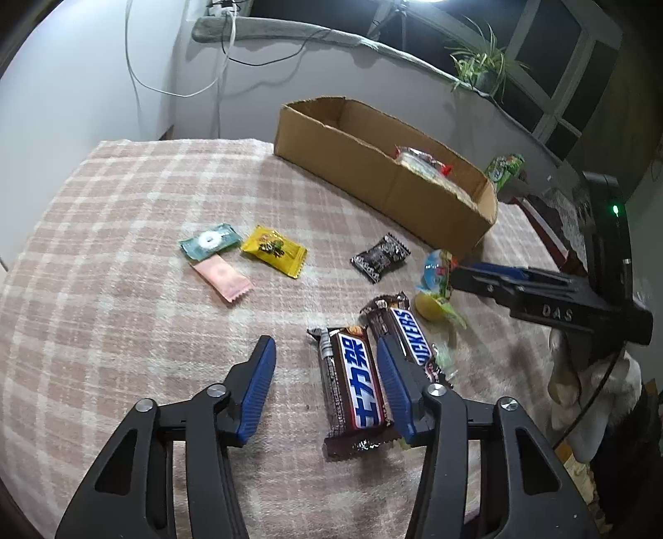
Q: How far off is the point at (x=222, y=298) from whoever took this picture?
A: The camera is 155 millimetres from the point at (x=222, y=298).
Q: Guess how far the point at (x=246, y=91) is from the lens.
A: It's roughly 526 millimetres from the lens.
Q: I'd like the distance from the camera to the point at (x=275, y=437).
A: Around 114 millimetres.
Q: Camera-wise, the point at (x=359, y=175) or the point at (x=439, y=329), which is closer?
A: The point at (x=439, y=329) is in front.
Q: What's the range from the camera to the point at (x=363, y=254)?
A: Looks like 208 millimetres.
